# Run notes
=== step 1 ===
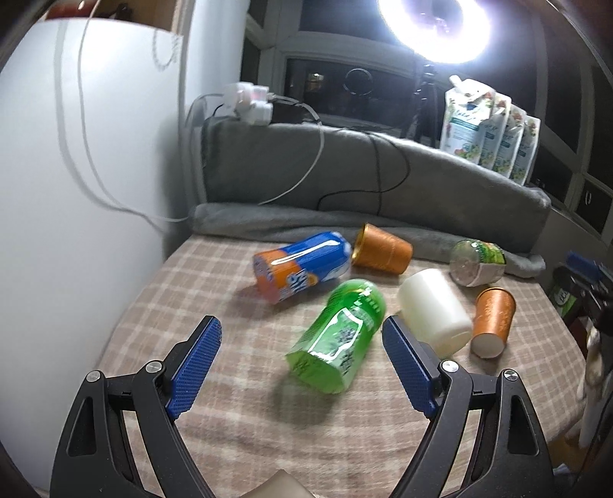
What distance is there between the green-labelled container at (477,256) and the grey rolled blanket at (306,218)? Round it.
about 30 centimetres
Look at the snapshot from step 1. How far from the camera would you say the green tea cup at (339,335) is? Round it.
about 19 centimetres
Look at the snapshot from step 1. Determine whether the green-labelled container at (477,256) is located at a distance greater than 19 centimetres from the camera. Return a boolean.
true
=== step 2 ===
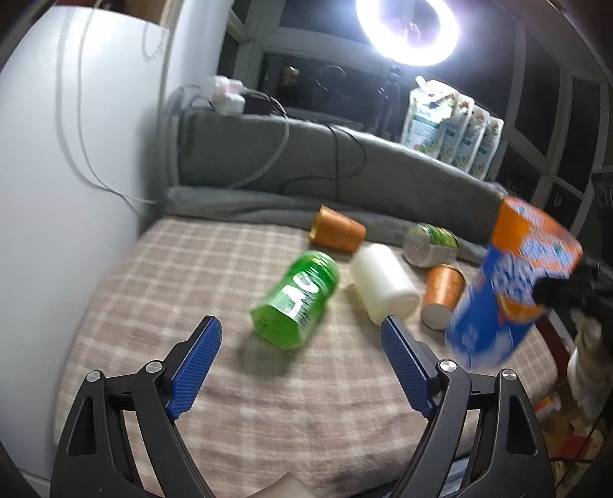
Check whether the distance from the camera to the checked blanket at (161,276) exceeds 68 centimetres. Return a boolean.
false
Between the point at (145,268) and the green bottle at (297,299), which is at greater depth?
the point at (145,268)
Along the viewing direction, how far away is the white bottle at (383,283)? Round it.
about 28 centimetres
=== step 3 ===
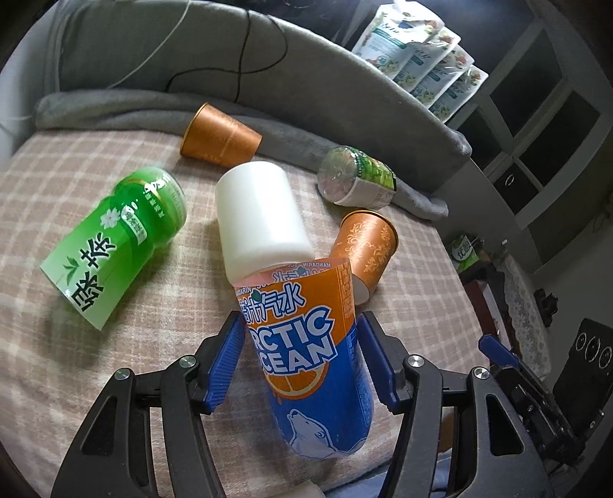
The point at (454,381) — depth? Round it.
about 7 centimetres
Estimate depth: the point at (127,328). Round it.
about 13 centimetres
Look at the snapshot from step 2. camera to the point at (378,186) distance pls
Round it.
about 45 centimetres
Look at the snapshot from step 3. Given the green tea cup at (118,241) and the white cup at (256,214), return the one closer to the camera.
the green tea cup
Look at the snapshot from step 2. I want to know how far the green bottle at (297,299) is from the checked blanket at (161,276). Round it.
about 20 centimetres
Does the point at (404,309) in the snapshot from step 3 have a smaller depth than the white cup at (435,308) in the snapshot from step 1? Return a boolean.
false
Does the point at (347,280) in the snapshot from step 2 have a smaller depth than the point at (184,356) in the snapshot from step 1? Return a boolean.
false
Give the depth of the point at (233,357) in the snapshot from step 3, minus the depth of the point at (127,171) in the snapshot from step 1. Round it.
-16 centimetres
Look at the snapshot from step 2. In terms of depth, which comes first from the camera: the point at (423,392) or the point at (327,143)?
the point at (423,392)
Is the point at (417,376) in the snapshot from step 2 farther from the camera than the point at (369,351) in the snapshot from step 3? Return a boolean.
false
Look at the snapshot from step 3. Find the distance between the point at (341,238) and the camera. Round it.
about 24 centimetres
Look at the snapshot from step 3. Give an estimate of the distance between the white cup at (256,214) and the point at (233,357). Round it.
about 10 centimetres
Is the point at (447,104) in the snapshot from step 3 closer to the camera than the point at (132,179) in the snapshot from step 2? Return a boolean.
false
